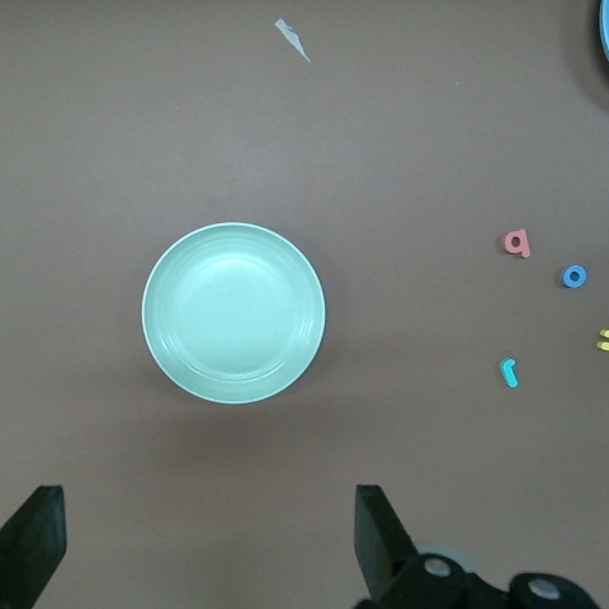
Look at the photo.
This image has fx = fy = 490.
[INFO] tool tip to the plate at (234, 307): 15.3 in.
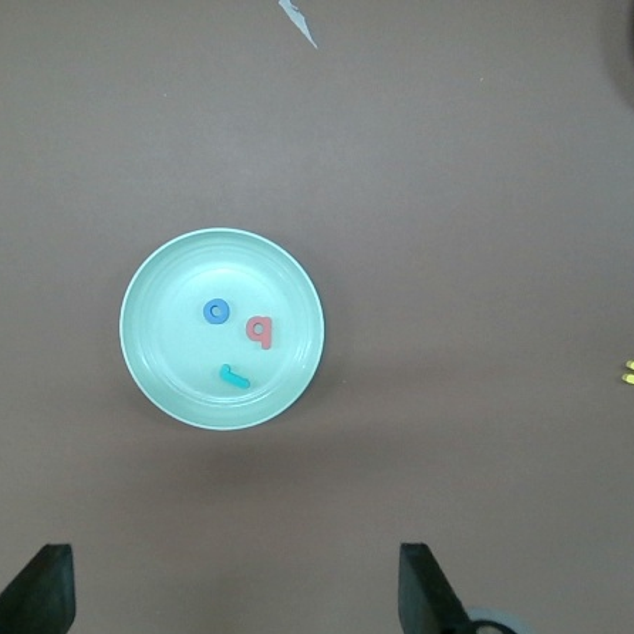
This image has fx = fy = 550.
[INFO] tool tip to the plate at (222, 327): 15.6 in.
